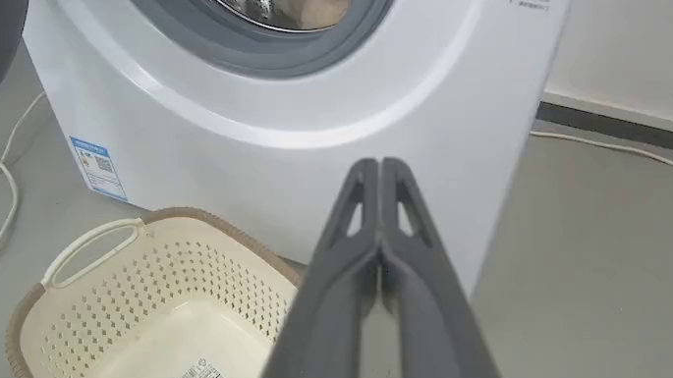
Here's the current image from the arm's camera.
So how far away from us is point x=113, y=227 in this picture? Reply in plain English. Roughly 560mm.
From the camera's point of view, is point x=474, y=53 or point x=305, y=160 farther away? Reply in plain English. Point x=305, y=160 is farther.
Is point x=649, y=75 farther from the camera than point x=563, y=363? Yes
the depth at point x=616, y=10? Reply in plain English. Depth: 777mm.
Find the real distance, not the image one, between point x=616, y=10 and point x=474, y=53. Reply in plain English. Roughly 584mm.
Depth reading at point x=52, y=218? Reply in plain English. Roughly 794mm.
